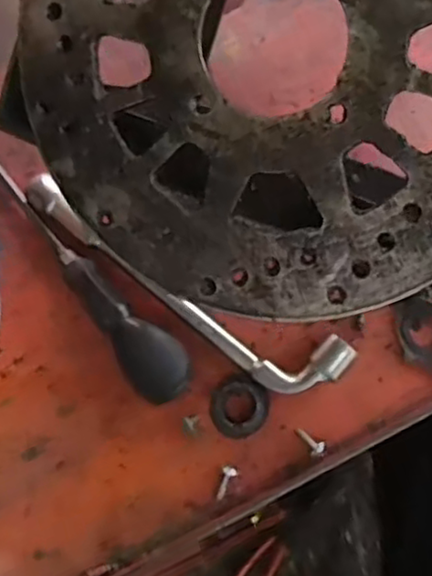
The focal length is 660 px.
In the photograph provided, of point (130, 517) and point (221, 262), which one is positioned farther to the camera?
point (130, 517)

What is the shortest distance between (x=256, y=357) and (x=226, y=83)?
0.195m

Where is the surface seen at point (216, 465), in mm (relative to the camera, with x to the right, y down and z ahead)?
(2, 101, 412)

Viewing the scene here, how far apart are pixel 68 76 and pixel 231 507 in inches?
10.28

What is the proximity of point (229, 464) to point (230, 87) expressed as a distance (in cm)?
24.9

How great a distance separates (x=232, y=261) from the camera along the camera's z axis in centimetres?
26.6

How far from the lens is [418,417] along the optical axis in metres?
0.400

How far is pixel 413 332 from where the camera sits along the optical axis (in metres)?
0.409

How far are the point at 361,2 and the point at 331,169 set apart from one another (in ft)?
0.205

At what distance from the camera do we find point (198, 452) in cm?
41.4

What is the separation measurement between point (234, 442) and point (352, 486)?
44.0 cm

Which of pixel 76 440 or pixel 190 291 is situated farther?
pixel 76 440

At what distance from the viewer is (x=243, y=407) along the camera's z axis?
419 mm

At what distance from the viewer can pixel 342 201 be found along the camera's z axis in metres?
0.244

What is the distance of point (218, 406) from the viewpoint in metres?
0.407

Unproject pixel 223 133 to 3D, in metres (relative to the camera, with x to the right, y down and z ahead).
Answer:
(0.003, -0.061, 0.254)

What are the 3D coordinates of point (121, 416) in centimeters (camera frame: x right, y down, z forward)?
(-5.4, 7.4, 42.7)

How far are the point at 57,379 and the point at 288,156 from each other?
9.87 inches

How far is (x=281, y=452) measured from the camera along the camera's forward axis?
408 mm

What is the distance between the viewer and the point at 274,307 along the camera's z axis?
26.4cm
